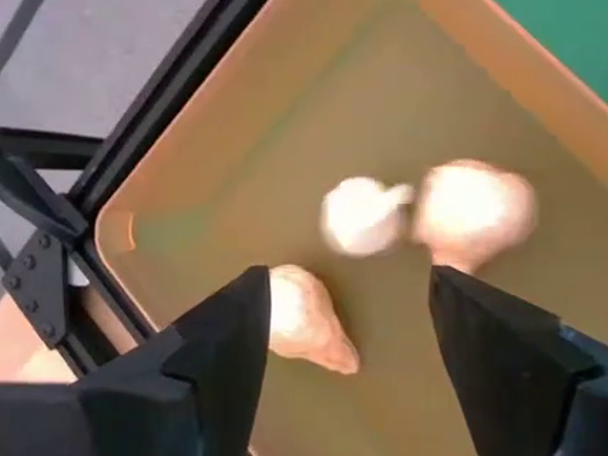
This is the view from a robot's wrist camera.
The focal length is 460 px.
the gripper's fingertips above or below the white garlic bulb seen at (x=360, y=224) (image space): below
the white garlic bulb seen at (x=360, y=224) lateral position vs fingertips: right: 1.2 centimeters
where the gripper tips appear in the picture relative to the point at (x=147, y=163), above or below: below
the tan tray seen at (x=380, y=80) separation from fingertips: 14.2 centimeters
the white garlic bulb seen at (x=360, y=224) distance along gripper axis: 9.6 centimeters
